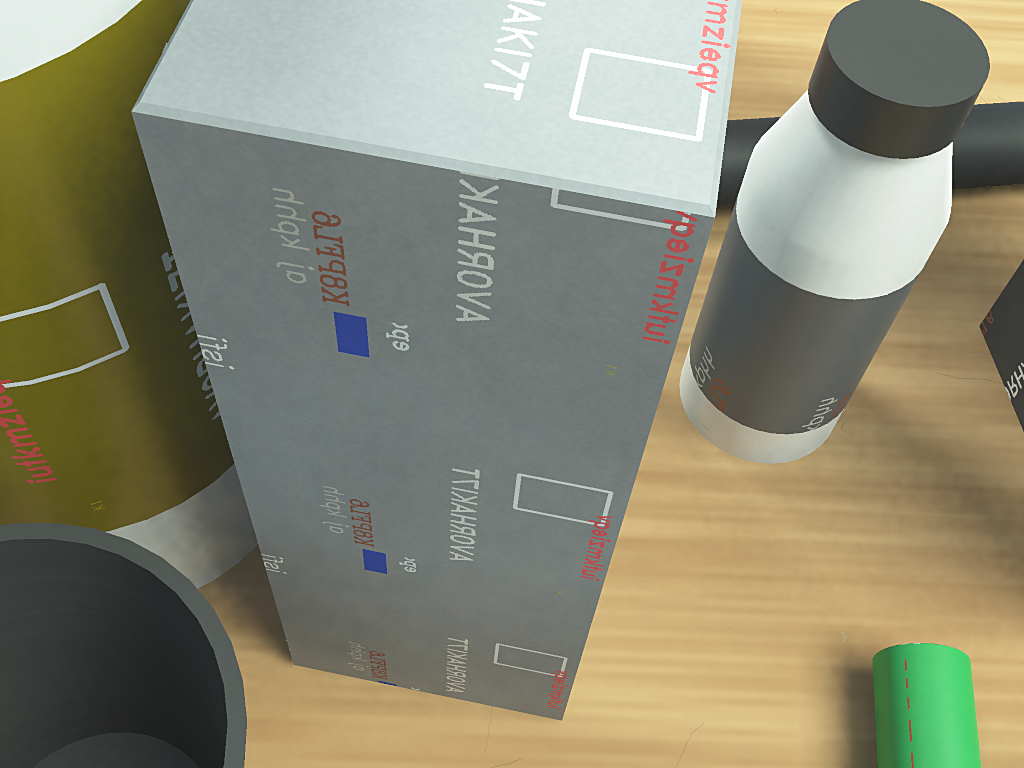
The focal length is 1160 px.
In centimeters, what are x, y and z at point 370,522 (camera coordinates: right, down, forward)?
(-2.4, 2.3, 19.3)

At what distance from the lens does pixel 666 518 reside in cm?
29.0

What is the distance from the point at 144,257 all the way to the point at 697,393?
0.16 meters

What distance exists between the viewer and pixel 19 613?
211 mm

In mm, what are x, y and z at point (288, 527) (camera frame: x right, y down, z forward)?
(-39, 25, 201)

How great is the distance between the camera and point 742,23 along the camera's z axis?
394 millimetres

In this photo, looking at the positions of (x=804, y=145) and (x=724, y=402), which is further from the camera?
(x=724, y=402)

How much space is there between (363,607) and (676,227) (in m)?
0.13

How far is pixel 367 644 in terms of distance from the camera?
243 millimetres

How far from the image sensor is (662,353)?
0.456 feet

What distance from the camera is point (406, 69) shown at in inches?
4.98

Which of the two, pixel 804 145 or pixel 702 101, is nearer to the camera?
pixel 702 101

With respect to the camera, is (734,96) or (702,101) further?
(734,96)

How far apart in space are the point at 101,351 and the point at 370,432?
0.177ft

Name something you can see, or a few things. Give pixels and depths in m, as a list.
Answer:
- box (440, 303): 0.139 m

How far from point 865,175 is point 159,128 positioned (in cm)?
14.4

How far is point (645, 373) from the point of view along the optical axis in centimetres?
14.3

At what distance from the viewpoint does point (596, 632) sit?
0.27m
